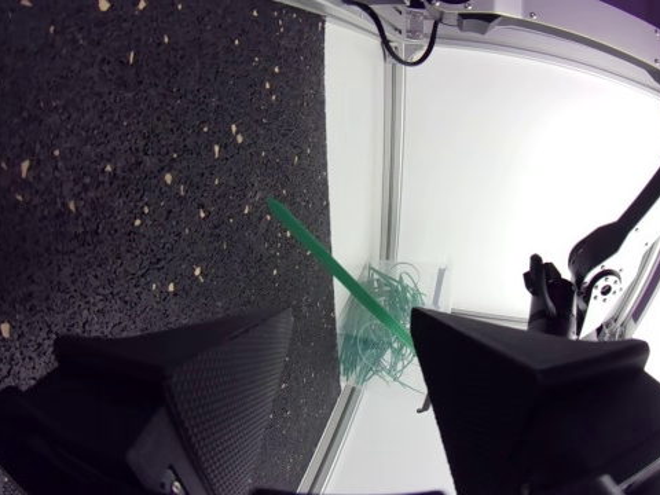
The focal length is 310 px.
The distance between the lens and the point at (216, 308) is 19.1 centimetres.
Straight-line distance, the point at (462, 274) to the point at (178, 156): 77.1 centimetres.
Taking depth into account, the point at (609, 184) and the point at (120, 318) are 85.2 centimetres apart.
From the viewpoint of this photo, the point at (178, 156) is 14.0 centimetres away.
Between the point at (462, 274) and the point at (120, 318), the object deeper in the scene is the point at (462, 274).
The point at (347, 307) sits 52.9 centimetres from the camera.
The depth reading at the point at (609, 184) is 49.8 centimetres.
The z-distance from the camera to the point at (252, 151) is 20.0 centimetres.
